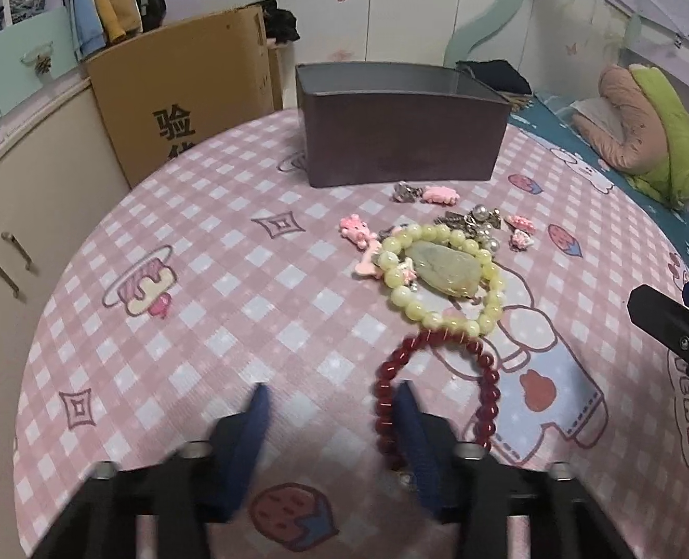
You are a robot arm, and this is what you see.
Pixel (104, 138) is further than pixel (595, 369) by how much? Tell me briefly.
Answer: by 53 cm
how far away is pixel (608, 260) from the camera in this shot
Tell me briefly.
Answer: Roughly 18 cm.
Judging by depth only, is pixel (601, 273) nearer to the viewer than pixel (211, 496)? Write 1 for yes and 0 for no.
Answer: 0
